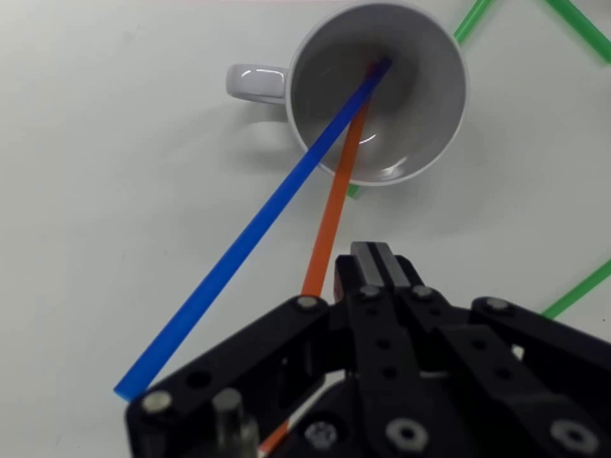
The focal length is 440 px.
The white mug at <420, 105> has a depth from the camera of 28 cm.
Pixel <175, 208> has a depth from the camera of 32 cm.
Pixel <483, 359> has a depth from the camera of 9 cm.
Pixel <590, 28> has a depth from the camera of 31 cm.
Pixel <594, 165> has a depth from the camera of 34 cm.
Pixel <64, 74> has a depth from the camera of 30 cm.
